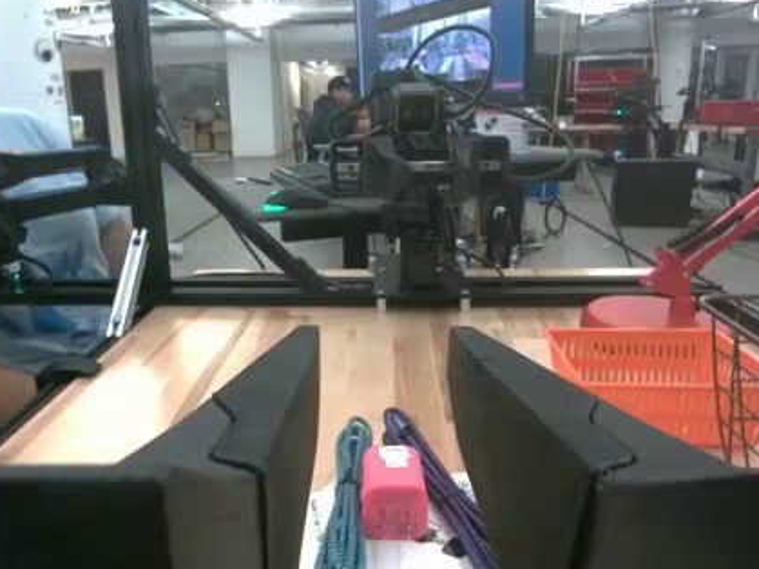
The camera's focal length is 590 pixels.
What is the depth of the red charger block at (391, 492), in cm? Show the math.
Real span ≈ 3.4 cm
Edge pixels: (361, 492), (426, 492)
Span in the image = 426 - 361 = 65 px
Depth = focal length · real span / span in the image = 590 · 3.4 / 65 = 30.9 cm
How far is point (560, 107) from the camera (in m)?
4.14
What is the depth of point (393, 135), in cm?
62.2
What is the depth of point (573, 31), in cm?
402.0
